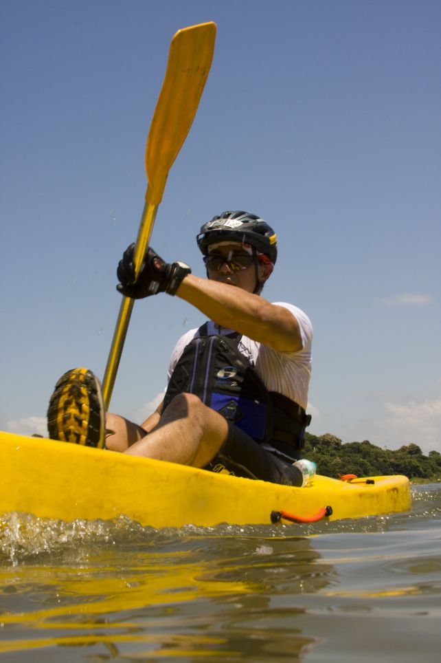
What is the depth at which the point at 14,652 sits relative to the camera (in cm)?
104

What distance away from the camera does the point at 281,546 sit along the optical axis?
2471mm

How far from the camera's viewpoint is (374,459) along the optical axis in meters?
10.5

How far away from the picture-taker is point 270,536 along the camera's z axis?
2869 mm

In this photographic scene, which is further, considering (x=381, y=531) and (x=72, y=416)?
(x=381, y=531)

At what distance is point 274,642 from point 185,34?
2.93m

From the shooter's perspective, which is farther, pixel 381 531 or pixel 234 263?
pixel 234 263

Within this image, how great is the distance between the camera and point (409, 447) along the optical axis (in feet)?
40.6

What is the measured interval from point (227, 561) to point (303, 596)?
590mm

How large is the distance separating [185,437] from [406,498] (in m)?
2.51

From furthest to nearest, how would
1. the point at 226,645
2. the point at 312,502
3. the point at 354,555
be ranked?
the point at 312,502 → the point at 354,555 → the point at 226,645

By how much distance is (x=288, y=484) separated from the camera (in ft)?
11.6

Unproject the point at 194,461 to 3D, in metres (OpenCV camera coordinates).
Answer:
(-0.11, 0.53, 2.99)

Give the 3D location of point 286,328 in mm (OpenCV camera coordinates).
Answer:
(296, -14, 3283)

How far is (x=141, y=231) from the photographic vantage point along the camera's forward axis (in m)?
3.38

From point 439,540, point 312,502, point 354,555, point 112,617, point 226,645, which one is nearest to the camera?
point 226,645

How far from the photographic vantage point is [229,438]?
301cm

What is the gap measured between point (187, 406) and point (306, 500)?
2.91ft

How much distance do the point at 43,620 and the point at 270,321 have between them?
2.07m

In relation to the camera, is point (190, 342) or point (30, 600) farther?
point (190, 342)

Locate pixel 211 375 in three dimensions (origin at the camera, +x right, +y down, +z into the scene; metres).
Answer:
(-0.04, 0.21, 3.51)

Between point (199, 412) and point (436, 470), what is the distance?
10.9m

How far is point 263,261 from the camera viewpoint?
405 cm
